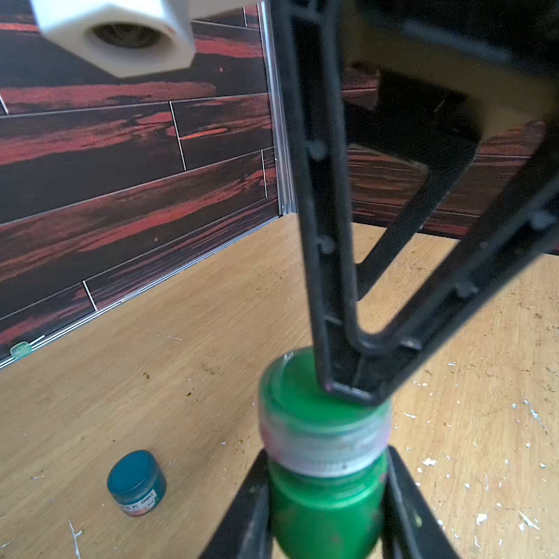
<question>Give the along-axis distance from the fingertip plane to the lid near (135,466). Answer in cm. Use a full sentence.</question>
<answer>Only counting the approach direction, the lid near (135,466) is forward of the fingertip plane by 9.3 cm.</answer>
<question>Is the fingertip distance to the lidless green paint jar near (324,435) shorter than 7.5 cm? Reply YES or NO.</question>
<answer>YES</answer>
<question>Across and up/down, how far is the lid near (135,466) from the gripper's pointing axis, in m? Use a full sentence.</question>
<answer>The in-plane displacement from the gripper axis to the lid near (135,466) amounts to 0.145 m to the left and 0.140 m down.</answer>
